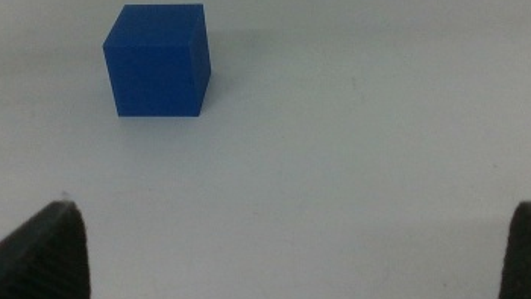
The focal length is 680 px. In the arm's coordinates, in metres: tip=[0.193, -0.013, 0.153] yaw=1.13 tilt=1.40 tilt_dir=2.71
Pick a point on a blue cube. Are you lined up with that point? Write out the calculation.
Blue cube: at (155, 47)
Where the gripper would land if it went straight down: below the image
Gap right in the image ≈ -0.069 m
Gap up in the image ≈ 0.253 m
Image right, in the arm's axes = (cos(yaw), sin(yaw)) = (cos(1.13), sin(1.13)) = (0.427, 0.904)
Image up, in the arm's axes = (-sin(yaw), cos(yaw)) = (-0.904, 0.427)
Move = gap right × image right + gap up × image up = -0.069 × (0.427, 0.904) + 0.253 × (-0.904, 0.427) = (-0.258, 0.046) m
Goal = tip + move = (0.193, -0.013) + (-0.258, 0.046) = (-0.065, 0.033) m
Distance to move = √((-0.258)² + 0.046²) = 0.262 m
Lined up (within 0.02 m)? 0.262 ≥ 0.02, so no
